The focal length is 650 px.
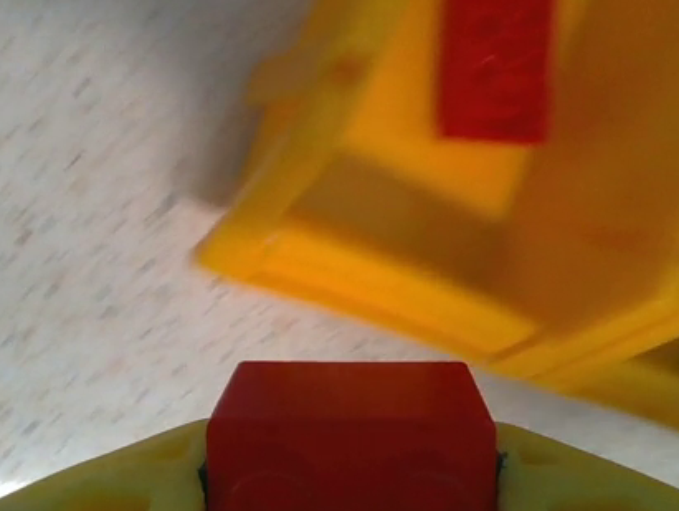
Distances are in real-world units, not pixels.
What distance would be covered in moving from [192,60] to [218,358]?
0.094 m

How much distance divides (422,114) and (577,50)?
70 mm

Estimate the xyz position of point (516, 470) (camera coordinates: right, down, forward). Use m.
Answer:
(0.020, 0.025, 0.075)

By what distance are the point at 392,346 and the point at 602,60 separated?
0.127 meters

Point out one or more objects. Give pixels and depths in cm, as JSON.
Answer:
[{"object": "red lego", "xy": [352, 488], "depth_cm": 7.8}]

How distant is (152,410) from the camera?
8.12 inches

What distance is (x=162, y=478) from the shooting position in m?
0.073

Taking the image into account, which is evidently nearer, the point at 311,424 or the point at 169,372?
the point at 311,424

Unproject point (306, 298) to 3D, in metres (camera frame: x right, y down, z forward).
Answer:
(-0.009, 0.012, 0.186)

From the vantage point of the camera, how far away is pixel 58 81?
179mm

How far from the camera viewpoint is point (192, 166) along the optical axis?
19.7 cm

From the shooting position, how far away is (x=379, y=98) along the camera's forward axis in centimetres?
21.4

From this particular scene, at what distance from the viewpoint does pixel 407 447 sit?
0.252 ft

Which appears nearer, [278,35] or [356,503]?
[356,503]

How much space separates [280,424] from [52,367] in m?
0.140

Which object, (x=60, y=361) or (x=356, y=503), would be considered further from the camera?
(x=60, y=361)

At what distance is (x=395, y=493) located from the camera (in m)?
0.078

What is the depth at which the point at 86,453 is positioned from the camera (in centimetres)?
20.1
